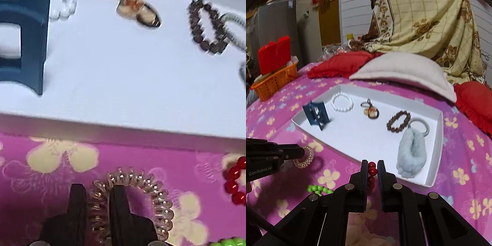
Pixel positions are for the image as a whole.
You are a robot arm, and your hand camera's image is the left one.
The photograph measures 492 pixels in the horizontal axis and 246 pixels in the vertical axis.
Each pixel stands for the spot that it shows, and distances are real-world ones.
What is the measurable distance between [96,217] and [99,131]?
0.053m

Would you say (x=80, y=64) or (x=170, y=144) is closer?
(x=170, y=144)

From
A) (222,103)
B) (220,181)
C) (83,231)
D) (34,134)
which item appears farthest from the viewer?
(222,103)

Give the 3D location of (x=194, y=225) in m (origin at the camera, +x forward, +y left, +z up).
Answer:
(0.169, -0.046, -0.064)

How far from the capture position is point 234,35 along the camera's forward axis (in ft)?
0.961

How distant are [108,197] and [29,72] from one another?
9.4cm

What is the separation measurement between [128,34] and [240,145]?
131mm

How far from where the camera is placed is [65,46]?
21.4 cm

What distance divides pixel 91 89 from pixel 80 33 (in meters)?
0.058

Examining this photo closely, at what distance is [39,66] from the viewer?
0.164m

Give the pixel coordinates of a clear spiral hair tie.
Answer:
(145, 199)

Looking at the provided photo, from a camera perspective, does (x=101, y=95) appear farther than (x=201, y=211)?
Yes

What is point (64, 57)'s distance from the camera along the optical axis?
0.682 ft

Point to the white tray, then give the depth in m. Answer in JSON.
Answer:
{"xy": [52, 125], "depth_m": 0.155}

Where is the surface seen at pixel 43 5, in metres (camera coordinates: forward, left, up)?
(0.151, 0.045, 0.068)

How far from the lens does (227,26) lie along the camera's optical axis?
11.80 inches

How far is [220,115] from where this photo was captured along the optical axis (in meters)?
0.222

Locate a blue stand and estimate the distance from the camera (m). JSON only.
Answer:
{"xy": [6, 40], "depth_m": 0.202}

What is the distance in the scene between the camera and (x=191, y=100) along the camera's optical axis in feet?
0.722

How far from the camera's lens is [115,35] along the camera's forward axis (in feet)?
0.772
